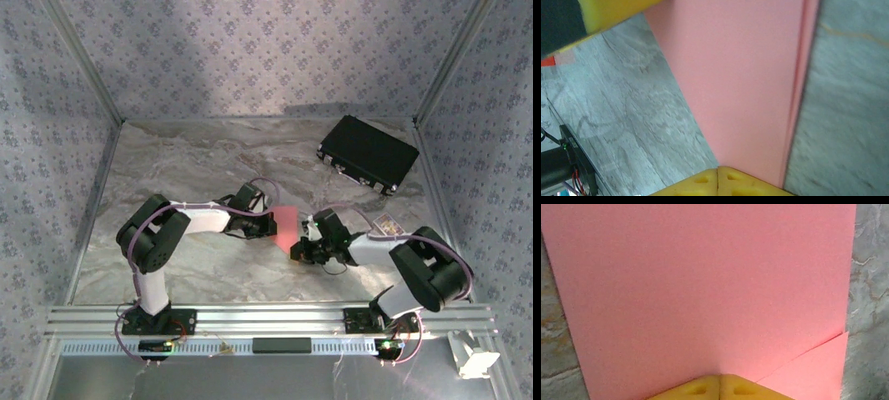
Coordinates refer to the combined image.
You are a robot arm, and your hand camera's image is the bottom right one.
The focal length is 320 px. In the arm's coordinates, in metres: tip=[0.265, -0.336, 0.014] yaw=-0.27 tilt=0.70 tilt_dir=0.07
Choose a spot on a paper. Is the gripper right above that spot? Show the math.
Paper: pixel (693, 226)
Where the gripper would land: (714, 391)
Offset right in the image ≈ -0.008 m
Offset up in the image ≈ 0.050 m
Image right, in the arm's axes = (cos(yaw), sin(yaw)) = (cos(-0.27), sin(-0.27)) = (0.964, -0.267)
Image up, in the arm's axes = (-sin(yaw), cos(yaw)) = (0.267, 0.964)
Move = offset right × image right + offset up × image up = -0.008 × (0.964, -0.267) + 0.050 × (0.267, 0.964) = (0.006, 0.050) m
Target = tip + move = (0.265, -0.336) + (0.006, 0.050) = (0.271, -0.286) m
Length of the move = √(0.006² + 0.050²) = 0.050 m
Lined up (within 0.02 m)? 0.050 ≥ 0.02, so no
